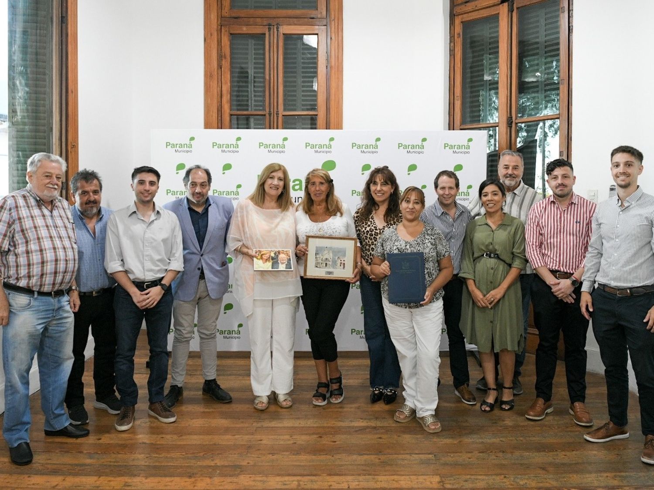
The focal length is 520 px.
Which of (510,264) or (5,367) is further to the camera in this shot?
(510,264)

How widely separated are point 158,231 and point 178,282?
0.45 metres

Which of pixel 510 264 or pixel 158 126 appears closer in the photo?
pixel 510 264

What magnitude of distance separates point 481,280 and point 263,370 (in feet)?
4.96

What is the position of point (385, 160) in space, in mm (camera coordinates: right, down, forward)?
(500, -724, 4434)

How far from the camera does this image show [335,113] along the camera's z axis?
5449mm

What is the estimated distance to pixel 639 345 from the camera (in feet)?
8.72

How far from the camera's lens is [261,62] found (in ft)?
18.2

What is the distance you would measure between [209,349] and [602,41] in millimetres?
3875

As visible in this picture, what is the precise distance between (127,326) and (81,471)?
80 cm

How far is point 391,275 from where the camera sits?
9.89 ft

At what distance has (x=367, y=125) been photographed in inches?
215

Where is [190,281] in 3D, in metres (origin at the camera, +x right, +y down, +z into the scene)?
(-0.88, 0.23, 3.37)

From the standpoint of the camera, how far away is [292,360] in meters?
3.44

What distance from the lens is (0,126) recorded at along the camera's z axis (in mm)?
3578

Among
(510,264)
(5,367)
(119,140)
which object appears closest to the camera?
(5,367)

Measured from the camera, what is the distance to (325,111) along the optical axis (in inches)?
216

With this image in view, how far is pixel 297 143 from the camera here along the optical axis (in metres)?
4.42

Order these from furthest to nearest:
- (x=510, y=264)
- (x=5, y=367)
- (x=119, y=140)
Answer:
(x=119, y=140)
(x=510, y=264)
(x=5, y=367)

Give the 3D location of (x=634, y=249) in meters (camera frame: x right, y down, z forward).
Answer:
(1.57, 0.02, 2.66)

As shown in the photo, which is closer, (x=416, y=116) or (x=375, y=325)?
(x=375, y=325)

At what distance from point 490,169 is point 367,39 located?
1871mm

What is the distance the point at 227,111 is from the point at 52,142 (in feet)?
6.12
